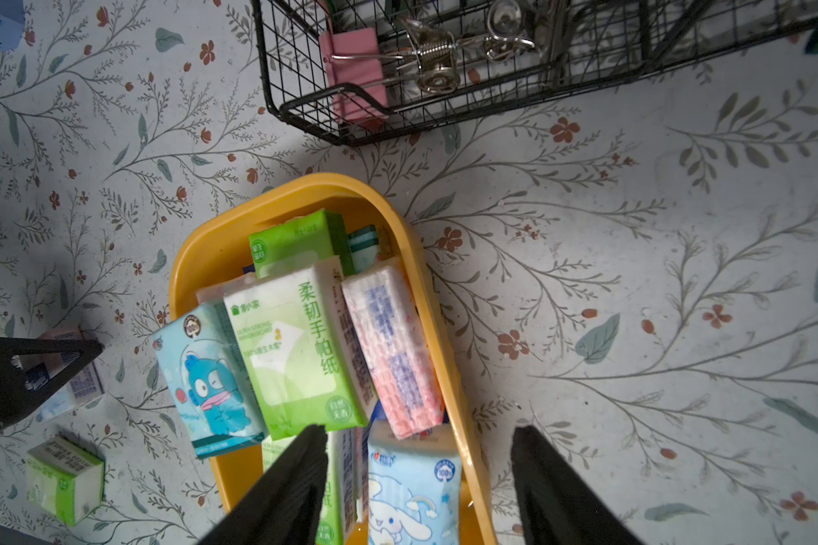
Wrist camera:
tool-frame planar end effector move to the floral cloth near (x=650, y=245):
13.2 cm to the right and 1.9 cm up.
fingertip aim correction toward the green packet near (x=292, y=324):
6.2 cm to the left and 0.1 cm up.
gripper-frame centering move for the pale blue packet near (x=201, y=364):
11.6 cm to the left and 2.6 cm down.
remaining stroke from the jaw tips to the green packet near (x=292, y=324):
5.4 cm.
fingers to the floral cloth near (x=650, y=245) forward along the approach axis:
10.4 cm.
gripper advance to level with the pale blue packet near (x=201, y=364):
5.8 cm.
